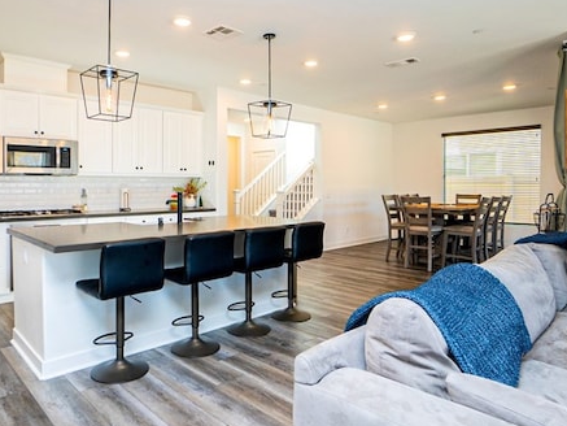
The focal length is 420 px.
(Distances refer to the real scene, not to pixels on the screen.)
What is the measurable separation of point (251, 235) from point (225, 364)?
98cm

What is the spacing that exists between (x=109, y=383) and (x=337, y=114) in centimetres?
668

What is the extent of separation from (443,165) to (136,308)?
25.3 ft

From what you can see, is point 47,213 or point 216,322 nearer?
point 216,322

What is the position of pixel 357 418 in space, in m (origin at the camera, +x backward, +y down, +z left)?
(-1.34, 0.62, -0.22)

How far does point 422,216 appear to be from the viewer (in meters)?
6.72

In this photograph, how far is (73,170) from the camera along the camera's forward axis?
192 inches

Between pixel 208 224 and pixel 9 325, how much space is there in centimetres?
201

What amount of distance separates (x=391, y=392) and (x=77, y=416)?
1834 mm

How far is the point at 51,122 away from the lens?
184 inches

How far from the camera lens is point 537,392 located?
185cm

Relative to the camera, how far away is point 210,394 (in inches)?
104

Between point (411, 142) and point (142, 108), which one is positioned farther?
point (411, 142)

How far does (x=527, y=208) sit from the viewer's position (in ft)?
27.6

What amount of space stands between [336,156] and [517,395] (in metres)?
7.13

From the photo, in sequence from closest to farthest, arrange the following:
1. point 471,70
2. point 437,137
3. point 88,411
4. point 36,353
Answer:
point 88,411
point 36,353
point 471,70
point 437,137

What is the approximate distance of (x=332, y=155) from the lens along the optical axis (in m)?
8.19

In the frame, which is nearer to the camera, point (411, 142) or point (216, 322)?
point (216, 322)

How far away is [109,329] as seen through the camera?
309 cm

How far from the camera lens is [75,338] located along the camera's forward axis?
2886 mm

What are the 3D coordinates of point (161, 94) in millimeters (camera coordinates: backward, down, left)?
(-6031, -1752, 1803)

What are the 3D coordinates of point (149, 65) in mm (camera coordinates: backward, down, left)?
(-4844, -1756, 1595)

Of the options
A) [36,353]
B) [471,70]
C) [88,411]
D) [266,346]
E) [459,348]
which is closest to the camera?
[459,348]
